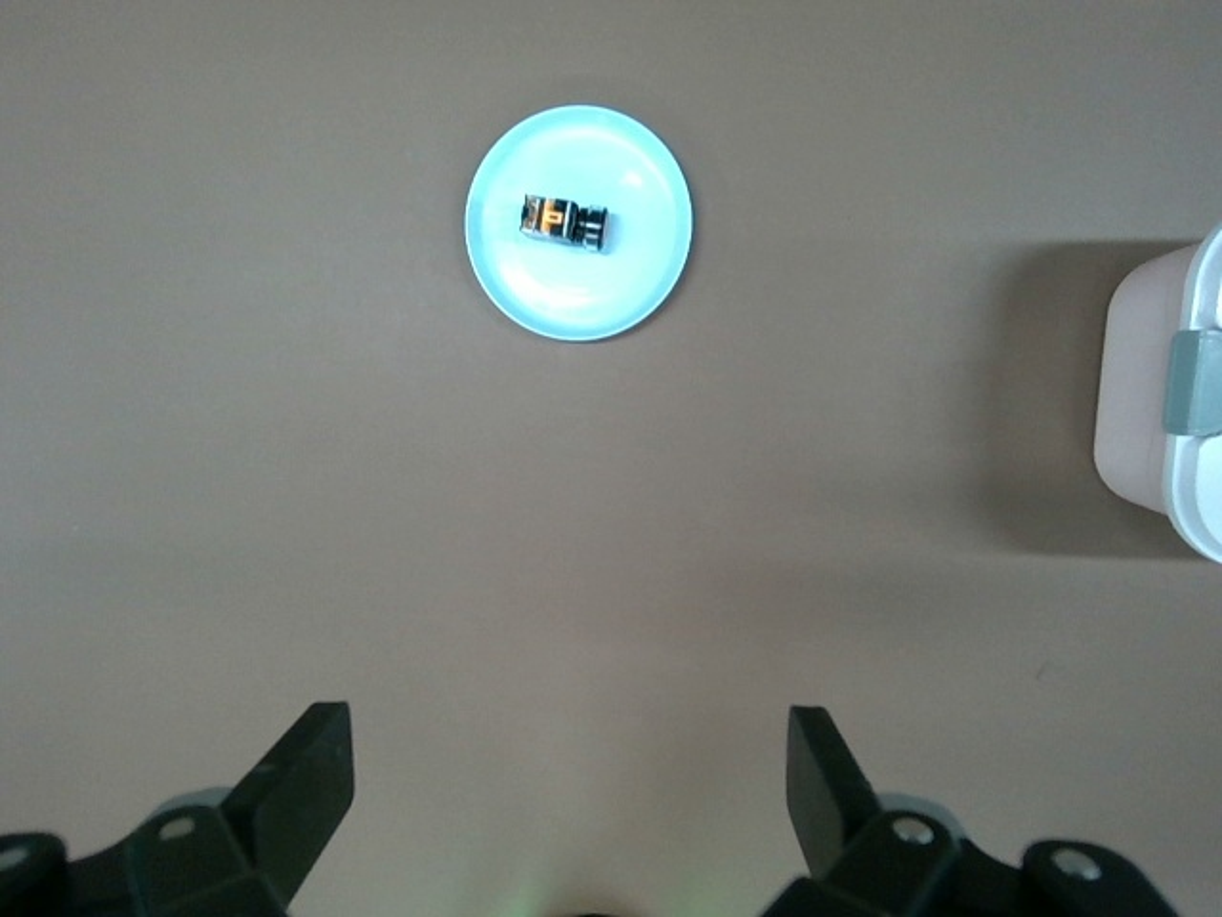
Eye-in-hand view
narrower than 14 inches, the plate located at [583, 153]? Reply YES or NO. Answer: YES.
